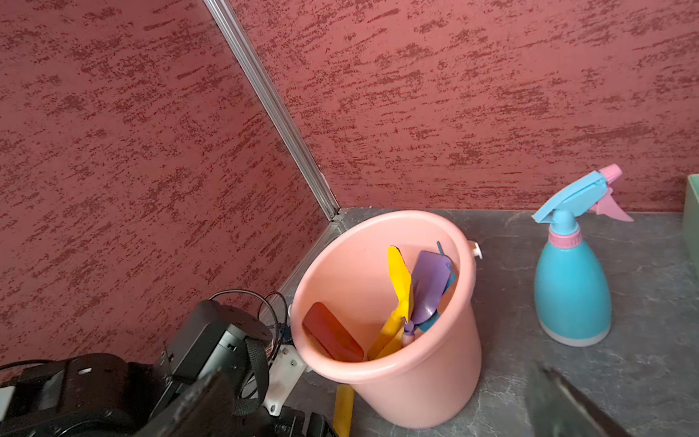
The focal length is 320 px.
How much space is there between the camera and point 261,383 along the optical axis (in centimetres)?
30.3

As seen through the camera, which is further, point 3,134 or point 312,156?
point 312,156

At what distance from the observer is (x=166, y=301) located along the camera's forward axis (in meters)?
0.646

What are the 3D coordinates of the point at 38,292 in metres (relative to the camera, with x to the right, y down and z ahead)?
(-0.463, 0.102, 0.519)

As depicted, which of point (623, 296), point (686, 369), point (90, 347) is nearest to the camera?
point (686, 369)

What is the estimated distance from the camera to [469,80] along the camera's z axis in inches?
19.99

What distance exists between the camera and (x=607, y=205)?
0.306 meters

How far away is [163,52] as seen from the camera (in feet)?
2.054

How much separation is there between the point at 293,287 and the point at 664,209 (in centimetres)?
70.0

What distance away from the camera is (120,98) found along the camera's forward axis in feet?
1.908

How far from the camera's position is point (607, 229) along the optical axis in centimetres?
47.1

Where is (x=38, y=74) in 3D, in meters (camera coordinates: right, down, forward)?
(-0.463, -0.201, 0.508)

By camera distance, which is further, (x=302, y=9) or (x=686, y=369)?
(x=302, y=9)

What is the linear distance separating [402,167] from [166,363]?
0.555 metres

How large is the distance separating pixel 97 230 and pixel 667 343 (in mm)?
820

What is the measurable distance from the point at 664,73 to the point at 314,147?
67.8 cm

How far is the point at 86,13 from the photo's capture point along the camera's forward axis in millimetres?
542

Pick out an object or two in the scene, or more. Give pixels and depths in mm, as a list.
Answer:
- red scoop (332, 332): 378 mm
- yellow scoop (400, 283): 371 mm
